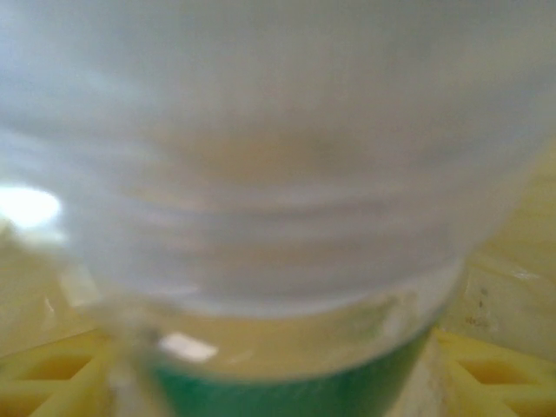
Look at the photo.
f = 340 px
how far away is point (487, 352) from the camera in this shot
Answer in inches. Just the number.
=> 2.9
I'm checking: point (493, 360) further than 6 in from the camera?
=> nope
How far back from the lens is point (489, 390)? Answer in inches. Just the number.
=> 2.3
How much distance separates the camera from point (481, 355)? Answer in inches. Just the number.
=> 2.9
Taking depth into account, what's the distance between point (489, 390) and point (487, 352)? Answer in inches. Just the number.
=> 0.7
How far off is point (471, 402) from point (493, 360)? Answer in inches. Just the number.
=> 0.7
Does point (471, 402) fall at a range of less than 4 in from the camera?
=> yep
